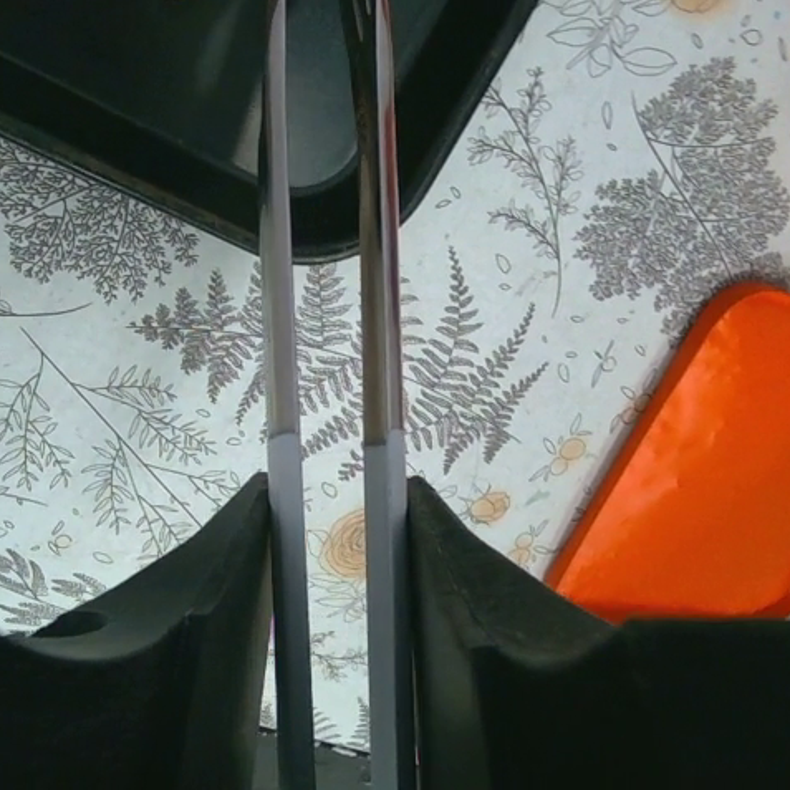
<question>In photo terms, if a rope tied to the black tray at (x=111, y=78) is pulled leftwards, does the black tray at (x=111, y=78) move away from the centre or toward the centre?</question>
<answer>Away from the centre</answer>
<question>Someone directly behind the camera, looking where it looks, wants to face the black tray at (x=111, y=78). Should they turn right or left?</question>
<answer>Left</answer>
